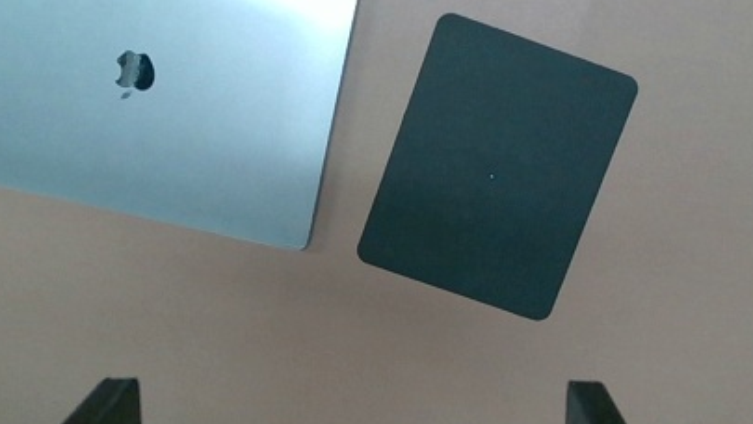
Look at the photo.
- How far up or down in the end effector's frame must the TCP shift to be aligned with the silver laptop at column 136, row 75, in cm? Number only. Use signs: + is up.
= 6.6
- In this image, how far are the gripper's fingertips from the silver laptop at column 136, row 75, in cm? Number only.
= 43.1
